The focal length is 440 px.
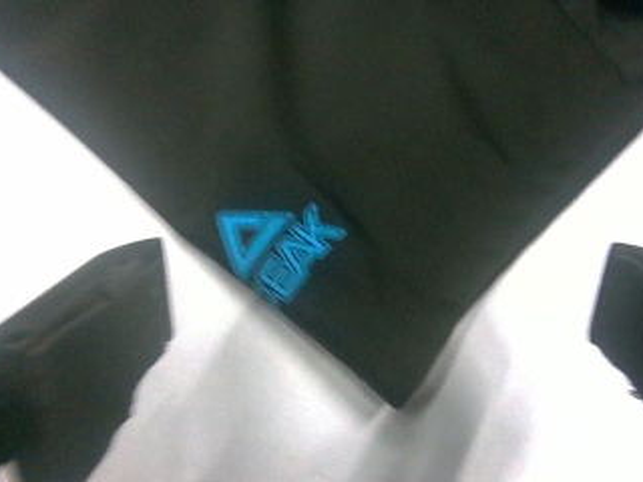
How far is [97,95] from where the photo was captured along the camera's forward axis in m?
0.140

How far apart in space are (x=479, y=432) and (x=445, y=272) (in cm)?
4.3

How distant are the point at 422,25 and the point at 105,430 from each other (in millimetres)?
167

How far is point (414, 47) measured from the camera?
16.2 centimetres

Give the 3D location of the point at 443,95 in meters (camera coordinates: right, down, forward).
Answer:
(0.043, -0.052, 0.153)

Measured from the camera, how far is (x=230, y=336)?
11.7cm

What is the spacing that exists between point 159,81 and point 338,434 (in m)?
0.121

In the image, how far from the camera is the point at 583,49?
0.171m

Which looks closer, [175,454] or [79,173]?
[175,454]

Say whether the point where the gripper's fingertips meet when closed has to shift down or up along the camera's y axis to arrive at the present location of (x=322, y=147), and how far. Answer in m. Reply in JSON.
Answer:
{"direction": "up", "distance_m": 0.037}

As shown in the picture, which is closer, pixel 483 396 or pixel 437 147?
pixel 483 396

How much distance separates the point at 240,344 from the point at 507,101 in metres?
0.125

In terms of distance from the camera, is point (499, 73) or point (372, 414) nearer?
point (372, 414)

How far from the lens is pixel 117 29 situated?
0.152 meters

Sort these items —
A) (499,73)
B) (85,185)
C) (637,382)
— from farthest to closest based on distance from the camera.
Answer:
1. (499,73)
2. (85,185)
3. (637,382)

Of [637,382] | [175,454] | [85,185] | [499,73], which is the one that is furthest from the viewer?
[499,73]

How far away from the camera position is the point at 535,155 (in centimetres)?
14.7

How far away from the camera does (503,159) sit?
0.145 metres

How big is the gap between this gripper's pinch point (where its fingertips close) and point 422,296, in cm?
1.7

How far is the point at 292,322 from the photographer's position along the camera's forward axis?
0.120m

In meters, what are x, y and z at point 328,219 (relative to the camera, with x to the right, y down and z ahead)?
(0.002, -0.006, 0.124)

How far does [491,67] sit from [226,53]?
0.320 ft

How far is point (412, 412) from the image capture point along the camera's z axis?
0.369ft

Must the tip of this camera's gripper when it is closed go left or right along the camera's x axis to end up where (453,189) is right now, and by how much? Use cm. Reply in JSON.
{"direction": "right", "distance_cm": 2.7}

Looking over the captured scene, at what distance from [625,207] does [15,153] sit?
0.198 m

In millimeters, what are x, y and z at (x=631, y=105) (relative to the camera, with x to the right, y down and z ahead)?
(120, -52, 162)

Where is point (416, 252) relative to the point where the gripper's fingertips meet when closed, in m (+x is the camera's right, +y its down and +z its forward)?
(0.013, -0.004, 0.012)
